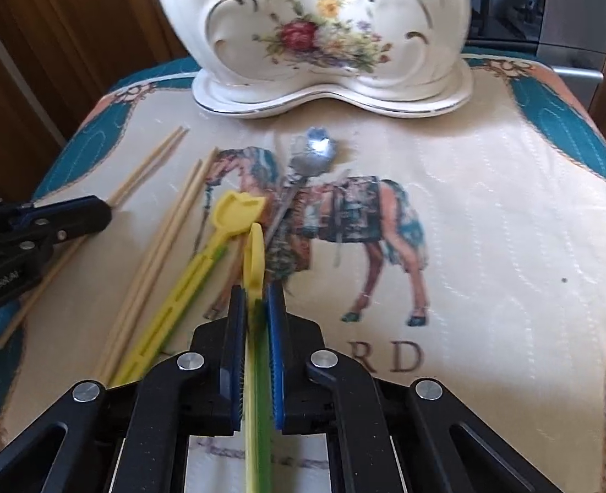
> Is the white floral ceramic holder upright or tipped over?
Upright
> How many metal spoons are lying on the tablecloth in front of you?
One
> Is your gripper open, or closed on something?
Closed on a utensil
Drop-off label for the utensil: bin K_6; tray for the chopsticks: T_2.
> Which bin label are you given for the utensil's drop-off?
K_6
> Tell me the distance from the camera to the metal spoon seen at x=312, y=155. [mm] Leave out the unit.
183
